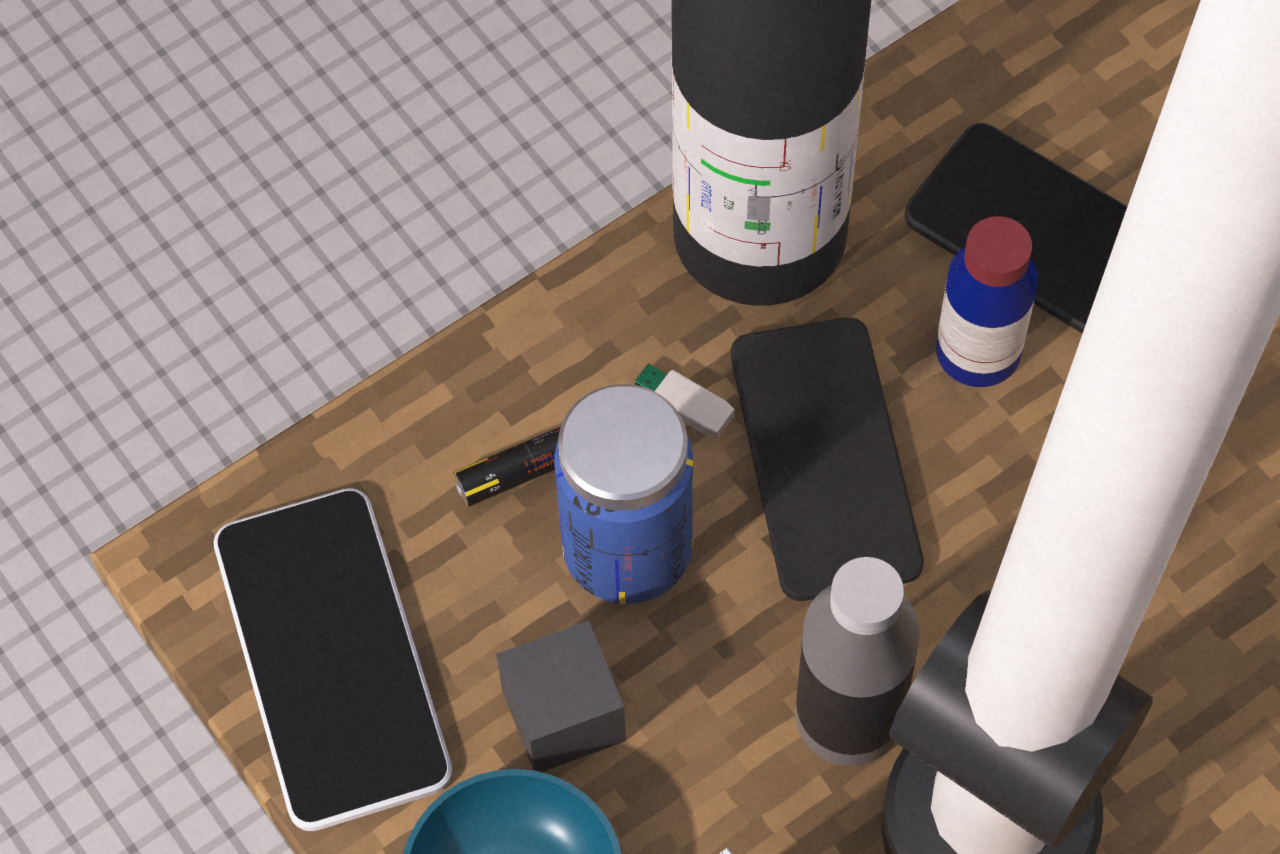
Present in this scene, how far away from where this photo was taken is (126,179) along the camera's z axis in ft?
8.350

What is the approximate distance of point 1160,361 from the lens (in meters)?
0.914

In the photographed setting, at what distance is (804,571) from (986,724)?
0.228 m

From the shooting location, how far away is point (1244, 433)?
54.86 inches

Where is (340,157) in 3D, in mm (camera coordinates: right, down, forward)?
(-266, -239, 2552)

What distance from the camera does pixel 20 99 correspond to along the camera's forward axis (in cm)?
258.4

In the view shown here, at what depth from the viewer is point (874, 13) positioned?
2.612 meters

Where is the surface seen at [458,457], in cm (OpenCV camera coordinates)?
(-8.8, 1.5, 139.4)

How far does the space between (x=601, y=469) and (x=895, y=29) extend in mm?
1419

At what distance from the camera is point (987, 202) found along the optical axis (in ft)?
4.735

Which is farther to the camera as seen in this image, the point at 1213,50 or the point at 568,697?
the point at 568,697

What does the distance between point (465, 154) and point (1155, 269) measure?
1.707 meters

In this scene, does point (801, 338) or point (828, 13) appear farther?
point (801, 338)

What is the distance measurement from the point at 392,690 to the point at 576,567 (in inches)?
4.03

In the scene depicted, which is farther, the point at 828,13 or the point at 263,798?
the point at 263,798

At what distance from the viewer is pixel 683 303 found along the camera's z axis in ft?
4.690

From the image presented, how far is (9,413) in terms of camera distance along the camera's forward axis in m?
2.444
